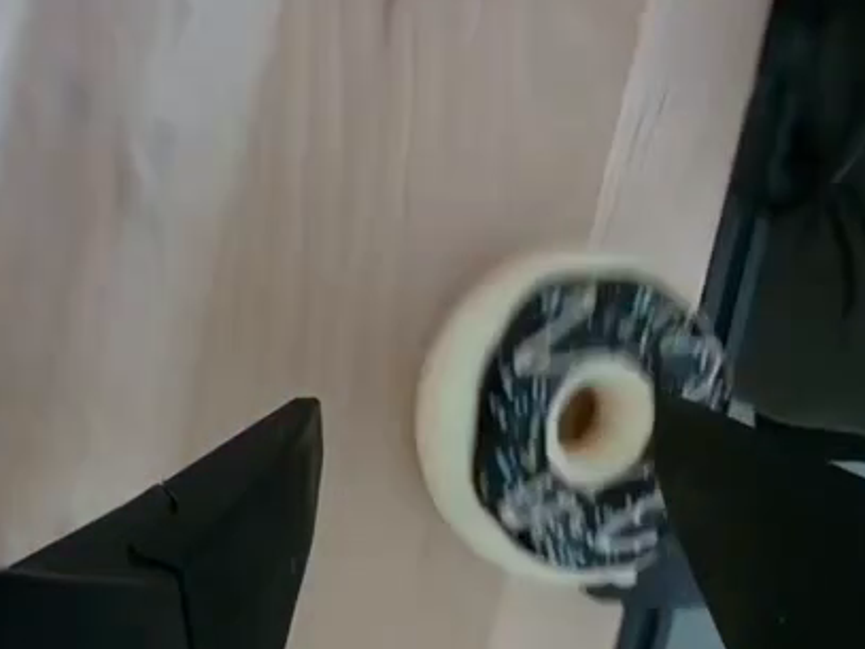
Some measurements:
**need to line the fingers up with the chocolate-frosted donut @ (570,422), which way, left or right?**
right

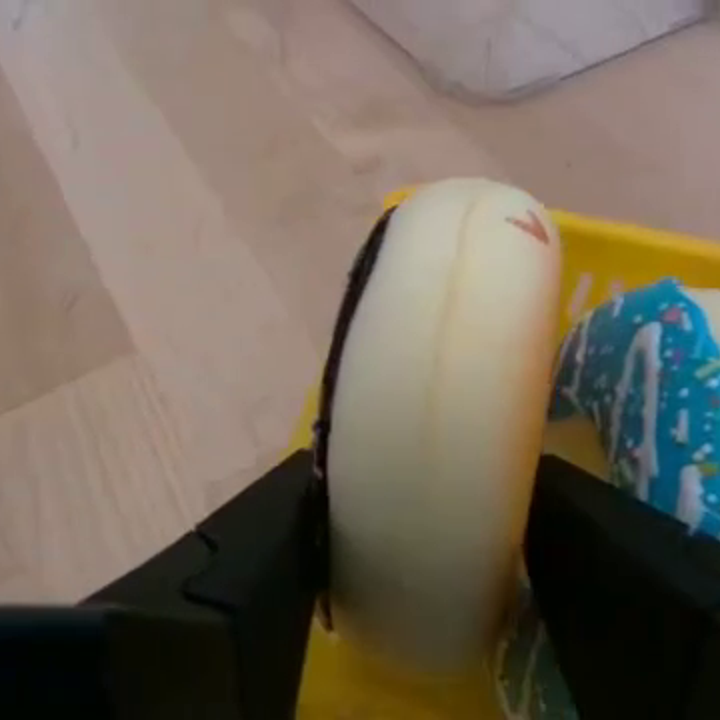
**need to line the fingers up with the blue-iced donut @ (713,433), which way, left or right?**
right

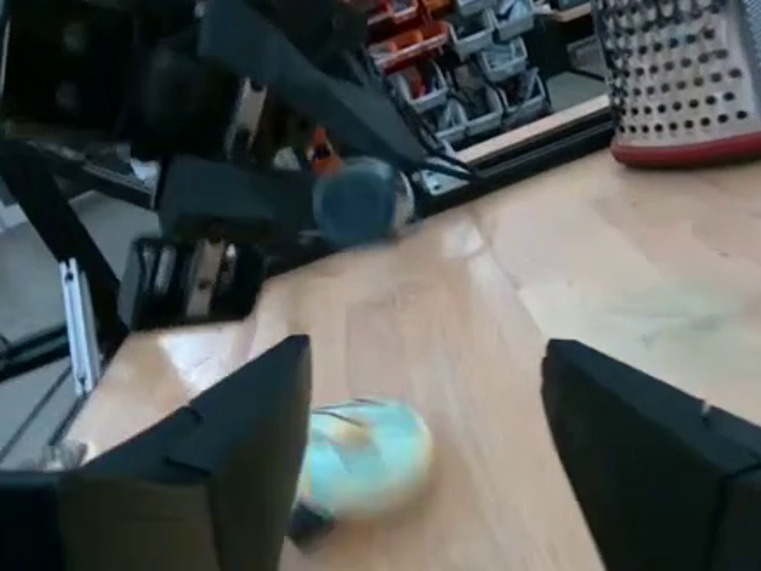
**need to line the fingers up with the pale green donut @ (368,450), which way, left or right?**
left

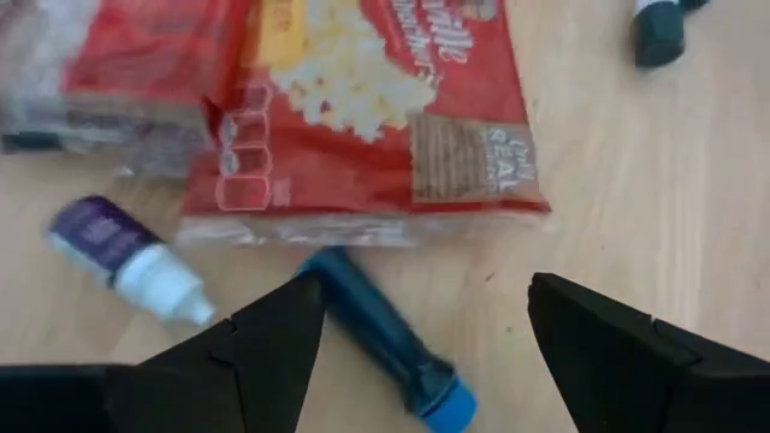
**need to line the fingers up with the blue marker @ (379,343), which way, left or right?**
left

